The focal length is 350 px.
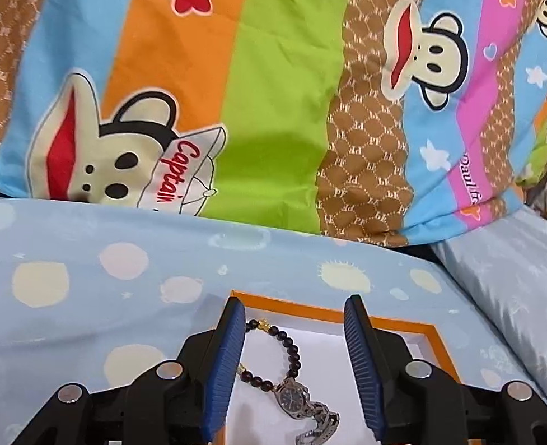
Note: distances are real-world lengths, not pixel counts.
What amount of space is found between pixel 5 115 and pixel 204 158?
0.806ft

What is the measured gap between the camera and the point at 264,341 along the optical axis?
27.4 cm

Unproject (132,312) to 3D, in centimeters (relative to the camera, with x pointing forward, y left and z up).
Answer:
(24.9, 11.1, -7.0)

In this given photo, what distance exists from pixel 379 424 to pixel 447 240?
48.4cm

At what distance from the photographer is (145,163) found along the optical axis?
352 mm

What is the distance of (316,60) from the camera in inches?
16.11

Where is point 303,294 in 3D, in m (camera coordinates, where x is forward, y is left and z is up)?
(0.343, -0.030, -0.073)

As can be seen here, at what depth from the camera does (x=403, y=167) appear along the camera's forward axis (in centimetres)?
48.1

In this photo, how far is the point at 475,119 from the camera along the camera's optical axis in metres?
0.569

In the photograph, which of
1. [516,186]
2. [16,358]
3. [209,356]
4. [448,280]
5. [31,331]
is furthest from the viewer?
[516,186]

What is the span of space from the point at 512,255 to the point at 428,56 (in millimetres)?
382

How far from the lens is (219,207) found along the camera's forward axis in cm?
38.5

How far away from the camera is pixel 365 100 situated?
471mm

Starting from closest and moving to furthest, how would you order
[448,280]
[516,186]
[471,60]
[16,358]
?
[16,358], [448,280], [471,60], [516,186]

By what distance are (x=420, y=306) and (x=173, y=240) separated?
0.296 m

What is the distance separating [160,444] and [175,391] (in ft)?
0.060

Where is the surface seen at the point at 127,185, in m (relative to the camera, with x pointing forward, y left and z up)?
(0.351, 0.159, 0.040)

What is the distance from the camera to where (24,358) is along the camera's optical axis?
17.7 cm

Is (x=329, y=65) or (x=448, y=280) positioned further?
(x=448, y=280)

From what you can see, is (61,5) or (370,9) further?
(370,9)

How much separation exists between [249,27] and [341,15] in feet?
0.467

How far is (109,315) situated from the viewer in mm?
239

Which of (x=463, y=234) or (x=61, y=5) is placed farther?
(x=463, y=234)
